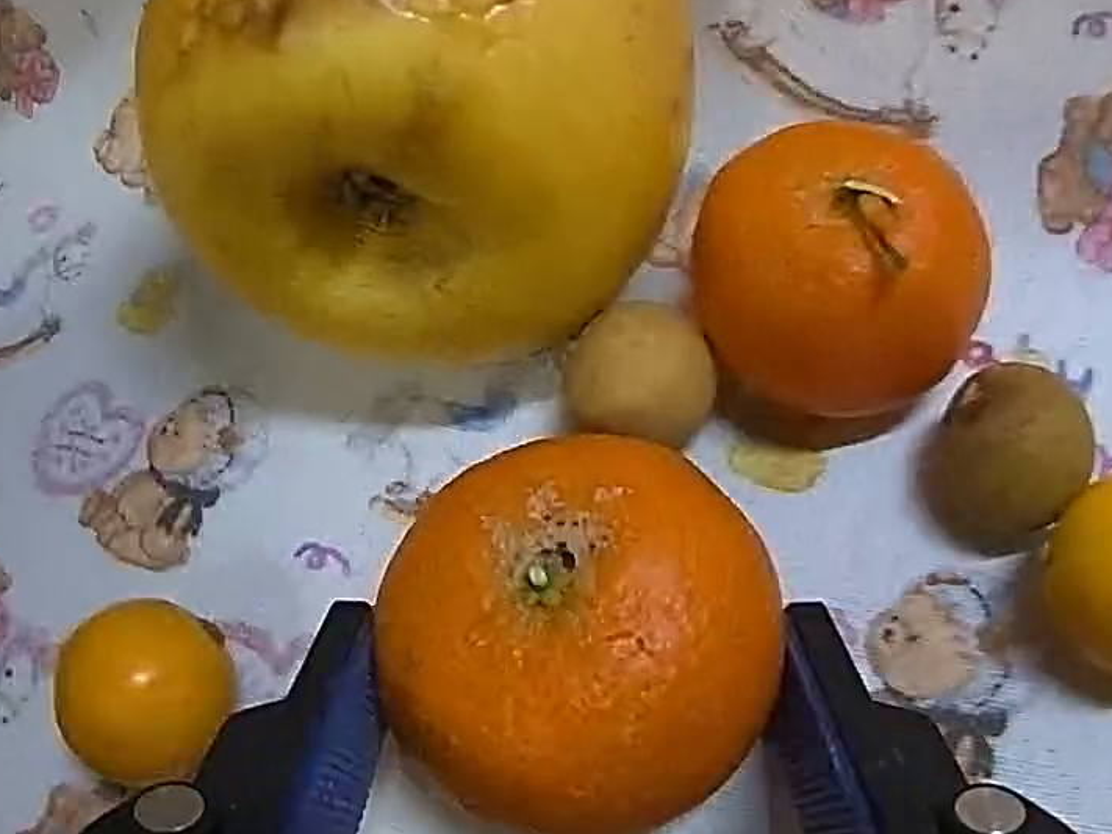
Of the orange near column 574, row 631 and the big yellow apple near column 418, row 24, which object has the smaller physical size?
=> orange
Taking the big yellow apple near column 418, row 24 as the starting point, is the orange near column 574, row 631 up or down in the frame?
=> down
